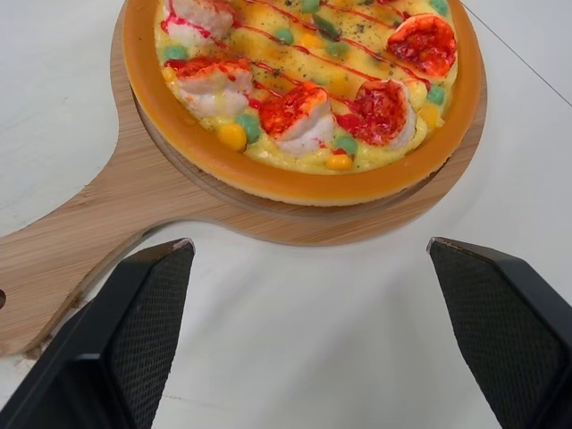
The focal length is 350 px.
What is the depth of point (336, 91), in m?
0.15
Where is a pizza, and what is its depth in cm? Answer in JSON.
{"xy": [315, 87], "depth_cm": 14.0}
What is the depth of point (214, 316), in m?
0.15
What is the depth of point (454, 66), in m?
0.16
